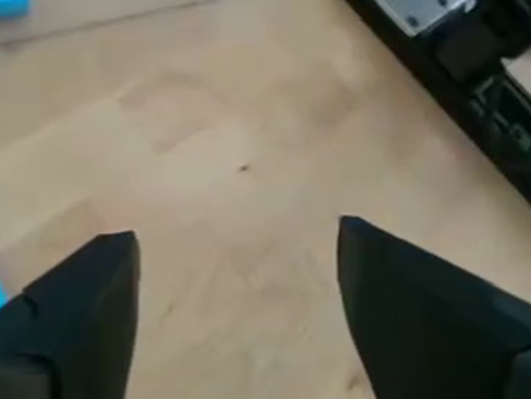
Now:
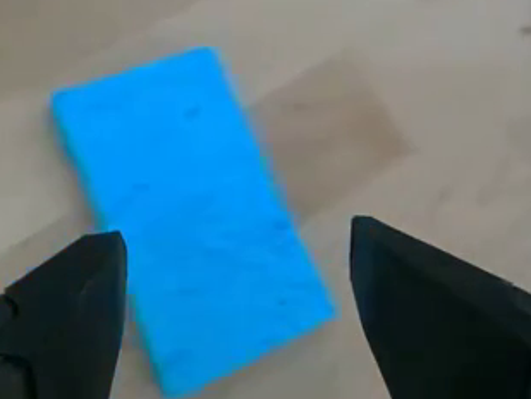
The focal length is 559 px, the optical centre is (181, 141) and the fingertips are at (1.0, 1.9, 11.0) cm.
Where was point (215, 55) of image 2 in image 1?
out of view
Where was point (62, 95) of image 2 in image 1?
out of view
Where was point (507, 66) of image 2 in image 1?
[225, 199]
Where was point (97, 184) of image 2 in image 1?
out of view
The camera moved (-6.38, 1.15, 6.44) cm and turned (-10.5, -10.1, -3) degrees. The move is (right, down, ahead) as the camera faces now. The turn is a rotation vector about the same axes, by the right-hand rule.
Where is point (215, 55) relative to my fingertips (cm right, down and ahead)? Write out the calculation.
Same point in image 1: out of view, so can't triangulate
Depth ≈ 19.5 cm
Right of the camera = (x - centre x) * depth / focal length = (215 - 181) * 19.5 / 559 = 1.2 cm
Down from the camera = (y - centre y) * depth / focal length = (55 - 141) * 19.5 / 559 = -3.0 cm
Offset = (right, down, depth) - fingertips = (1.2, -3.0, 19.5) - (1.0, 1.9, 11.0) = (0.2, -4.9, 8.5) cm
Between the fingers? no
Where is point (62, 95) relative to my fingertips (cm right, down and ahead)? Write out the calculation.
Same point in image 1: out of view, so can't triangulate
Depth ≈ 18.0 cm
Right of the camera = (x - centre x) * depth / focal length = (62 - 181) * 18.0 / 559 = -3.8 cm
Down from the camera = (y - centre y) * depth / focal length = (95 - 141) * 18.0 / 559 = -1.5 cm
Offset = (right, down, depth) - fingertips = (-3.8, -1.5, 18.0) - (1.0, 1.9, 11.0) = (-4.8, -3.4, 7.0) cm
Between the fingers? no
